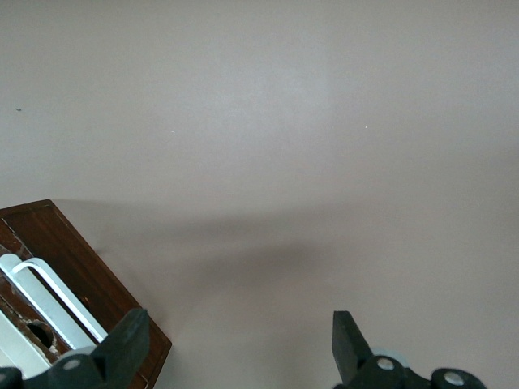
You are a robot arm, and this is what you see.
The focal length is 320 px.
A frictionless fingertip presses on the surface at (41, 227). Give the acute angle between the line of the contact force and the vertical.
87°
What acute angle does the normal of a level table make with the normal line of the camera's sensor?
10°
